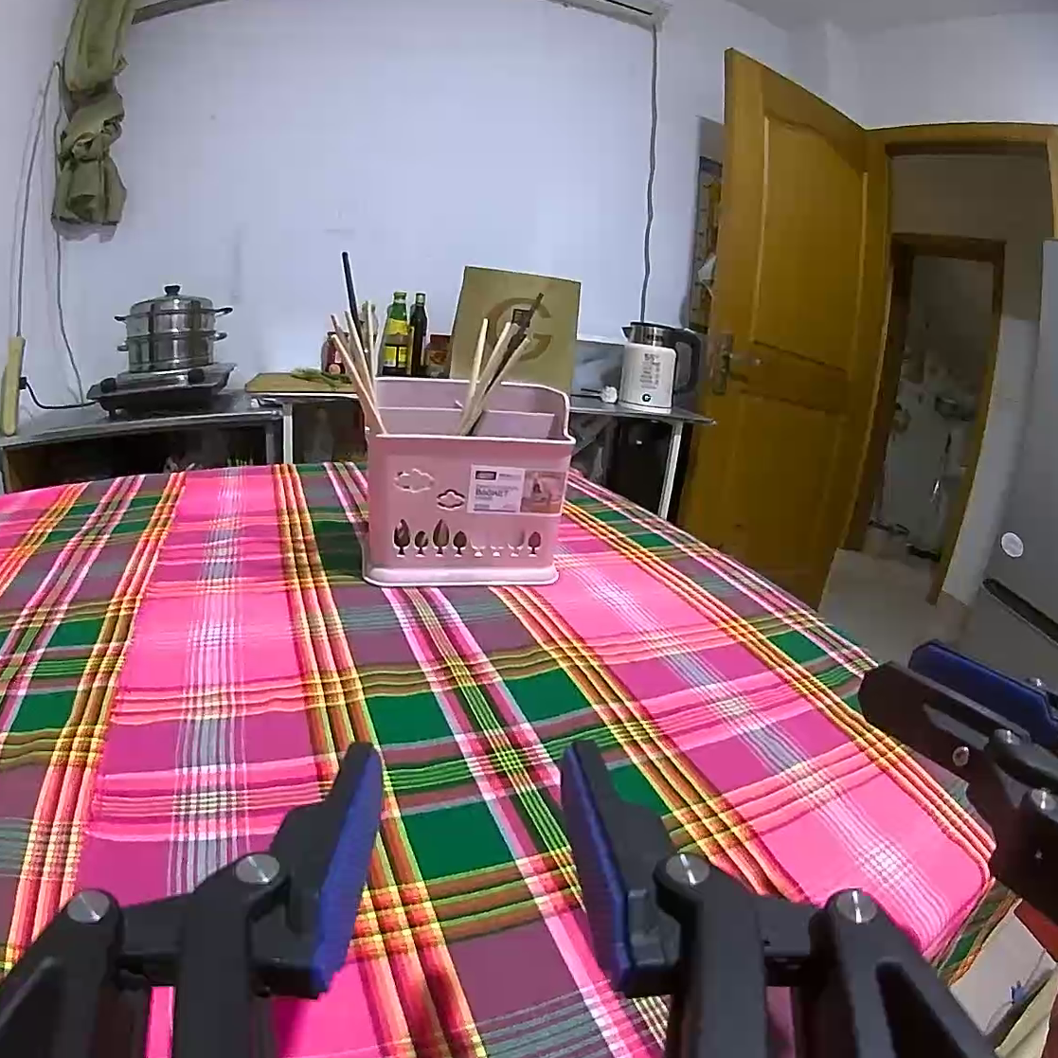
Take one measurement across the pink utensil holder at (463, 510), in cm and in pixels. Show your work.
Physical size ≈ 13.7 cm
Opposite edges: (369, 481), (565, 487)
Apparent size = √((565 − 369)² + (487 − 481)²) = 196 px
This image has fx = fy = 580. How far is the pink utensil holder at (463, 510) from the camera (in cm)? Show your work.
Distance from the camera = focal length × physical size ÷ apparent size = 580 × 13.7 ÷ 196 = 40.5 cm
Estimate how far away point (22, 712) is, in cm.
24.3
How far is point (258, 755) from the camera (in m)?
0.248
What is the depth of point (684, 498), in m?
1.619
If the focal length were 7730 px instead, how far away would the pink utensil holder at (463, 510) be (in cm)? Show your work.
Distance from the camera = focal length × physical size ÷ apparent size = 7730 × 13.7 ÷ 196 = 540.3 cm
